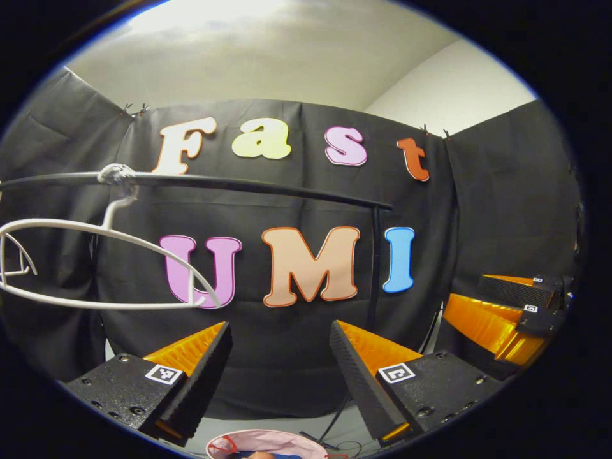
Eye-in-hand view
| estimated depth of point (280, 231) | 25.1in |
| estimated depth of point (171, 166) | 24.9in |
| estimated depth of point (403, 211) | 30.3in |
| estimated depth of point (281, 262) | 24.5in |
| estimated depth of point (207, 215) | 24.4in |
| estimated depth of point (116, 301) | 19.0in |
